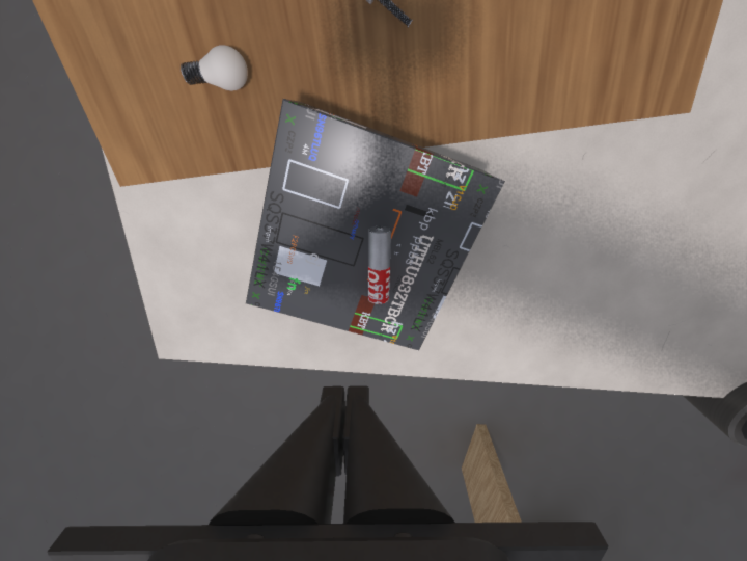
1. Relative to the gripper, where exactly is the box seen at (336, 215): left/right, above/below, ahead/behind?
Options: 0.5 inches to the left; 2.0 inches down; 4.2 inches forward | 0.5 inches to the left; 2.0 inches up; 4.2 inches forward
0.5 inches to the left; 2.0 inches up; 4.2 inches forward
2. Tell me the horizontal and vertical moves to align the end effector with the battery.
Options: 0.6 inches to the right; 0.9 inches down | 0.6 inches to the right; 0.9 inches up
0.6 inches to the right; 0.9 inches up
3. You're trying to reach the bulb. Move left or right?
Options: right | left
left
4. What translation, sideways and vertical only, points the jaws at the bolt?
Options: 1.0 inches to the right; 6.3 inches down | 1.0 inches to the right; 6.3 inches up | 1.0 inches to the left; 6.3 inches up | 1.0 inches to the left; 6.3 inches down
1.0 inches to the right; 6.3 inches up
